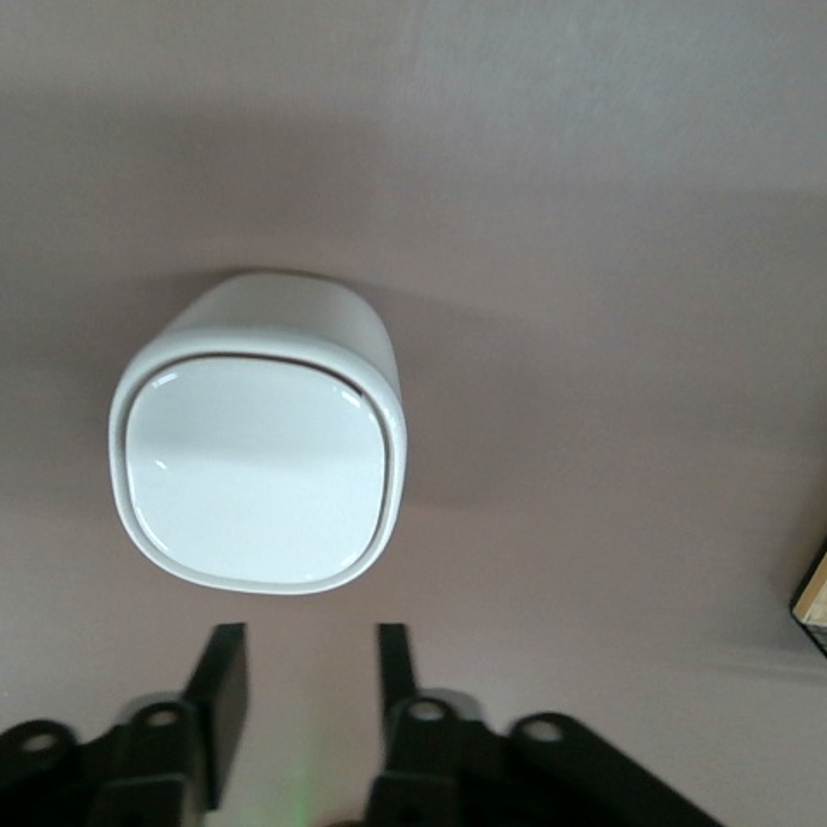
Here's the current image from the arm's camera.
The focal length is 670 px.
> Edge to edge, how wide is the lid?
11.5 cm
